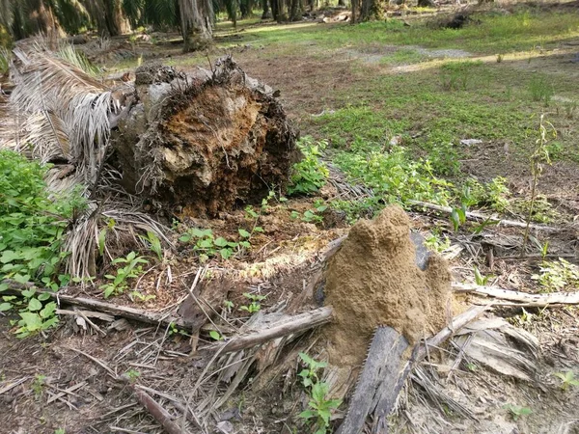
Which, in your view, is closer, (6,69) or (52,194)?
(52,194)

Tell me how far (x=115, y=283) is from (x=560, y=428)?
250cm

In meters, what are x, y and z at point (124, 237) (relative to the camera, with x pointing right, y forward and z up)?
(-1.17, 3.05, -0.15)

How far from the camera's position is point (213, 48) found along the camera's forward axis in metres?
16.0

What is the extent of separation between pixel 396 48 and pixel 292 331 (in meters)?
12.4

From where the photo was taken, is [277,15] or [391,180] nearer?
[391,180]

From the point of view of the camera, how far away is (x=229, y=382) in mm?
2107

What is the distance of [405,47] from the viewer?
41.6ft

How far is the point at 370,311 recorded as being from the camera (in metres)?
2.04

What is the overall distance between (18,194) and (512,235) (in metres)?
3.83

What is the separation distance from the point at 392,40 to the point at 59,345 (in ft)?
47.0

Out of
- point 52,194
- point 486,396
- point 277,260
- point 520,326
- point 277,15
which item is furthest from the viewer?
point 277,15

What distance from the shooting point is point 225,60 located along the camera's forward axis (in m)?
3.38

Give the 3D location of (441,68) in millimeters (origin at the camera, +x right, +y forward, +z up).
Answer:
(3342, 9492, 3257)

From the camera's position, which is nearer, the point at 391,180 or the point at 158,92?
the point at 158,92

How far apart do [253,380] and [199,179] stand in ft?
5.59

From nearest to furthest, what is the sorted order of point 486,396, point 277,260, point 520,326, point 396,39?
point 486,396 < point 520,326 < point 277,260 < point 396,39

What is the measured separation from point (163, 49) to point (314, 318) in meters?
18.0

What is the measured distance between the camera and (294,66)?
37.4ft

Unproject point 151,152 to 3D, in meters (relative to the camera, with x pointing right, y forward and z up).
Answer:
(-0.98, 3.05, 0.45)

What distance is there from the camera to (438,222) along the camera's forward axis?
138 inches

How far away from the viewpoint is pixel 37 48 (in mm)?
6406

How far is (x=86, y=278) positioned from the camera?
281 cm
